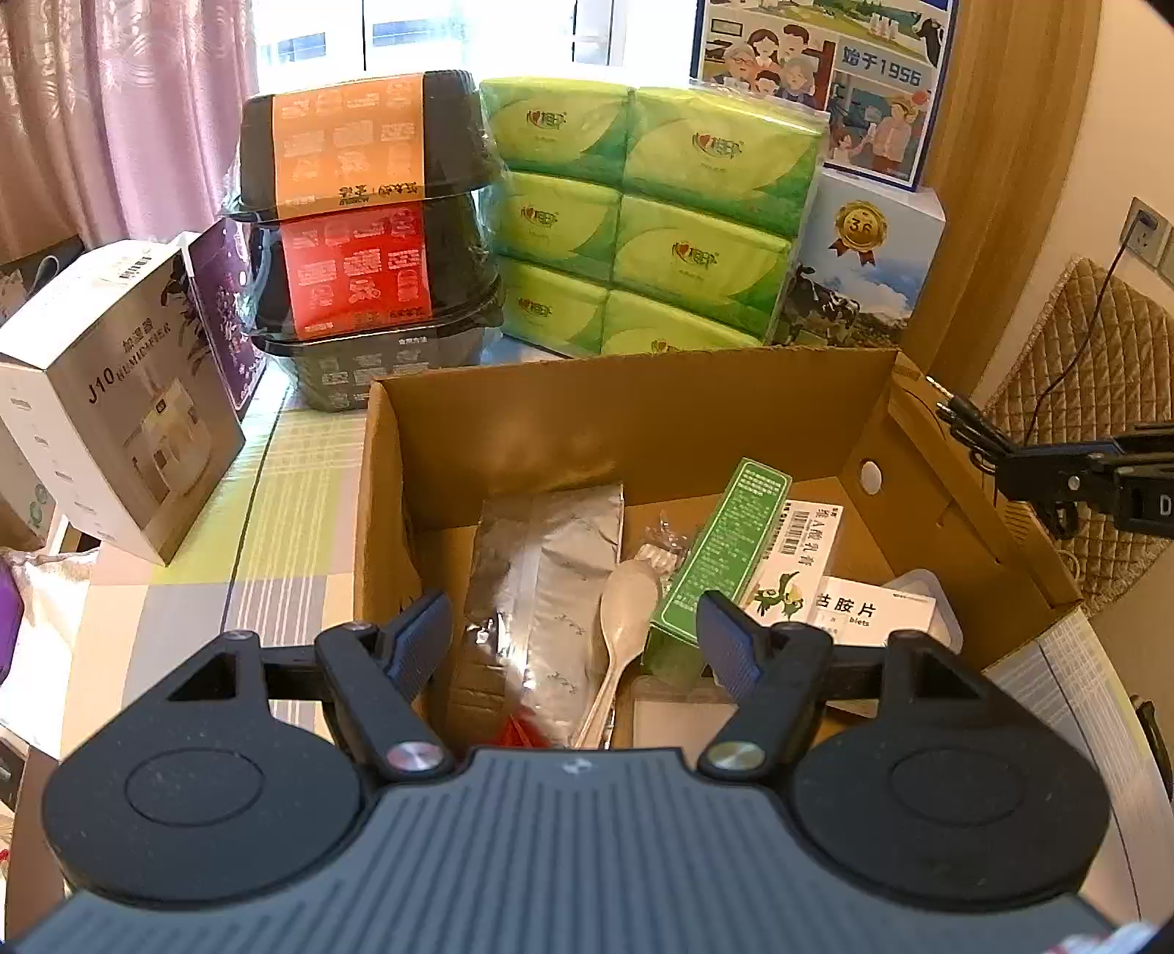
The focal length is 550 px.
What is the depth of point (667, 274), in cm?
40.0
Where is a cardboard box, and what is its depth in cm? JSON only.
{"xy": [116, 405], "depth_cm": 24.4}
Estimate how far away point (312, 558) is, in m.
0.338
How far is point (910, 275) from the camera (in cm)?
40.4
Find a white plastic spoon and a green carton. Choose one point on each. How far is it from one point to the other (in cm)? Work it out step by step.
White plastic spoon: at (629, 601), depth ≈ 27.8 cm
Green carton: at (723, 558), depth ≈ 25.3 cm
Gap in the image plane ≈ 5.0 cm
Depth gap = 27.8 - 25.3 = 2.5 cm
Total distance = √(gap in the image plane² + depth gap²) = √(5.0² + 2.5²) = 5.6 cm
